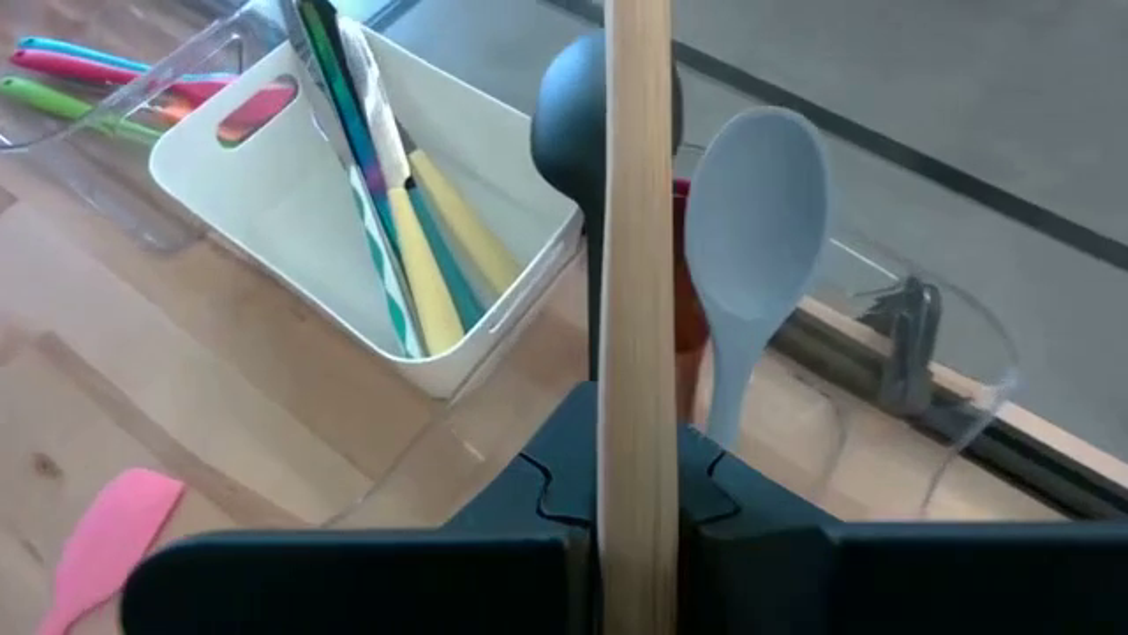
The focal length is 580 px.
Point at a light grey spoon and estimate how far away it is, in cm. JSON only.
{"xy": [758, 217], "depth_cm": 22.9}
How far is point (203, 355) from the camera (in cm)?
32.3
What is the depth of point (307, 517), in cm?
28.7
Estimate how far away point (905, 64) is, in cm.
155.4
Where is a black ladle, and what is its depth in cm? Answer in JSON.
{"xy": [570, 117], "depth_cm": 25.9}
